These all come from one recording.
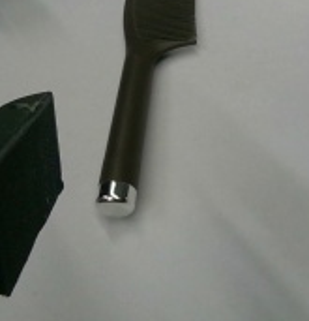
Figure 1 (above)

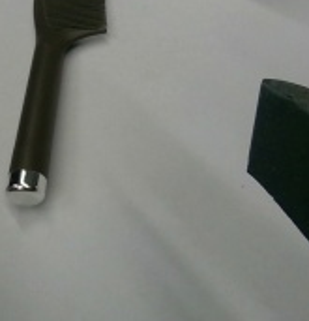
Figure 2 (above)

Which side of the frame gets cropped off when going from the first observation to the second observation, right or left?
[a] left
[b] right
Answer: a
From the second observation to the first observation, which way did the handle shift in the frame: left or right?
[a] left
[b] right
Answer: b
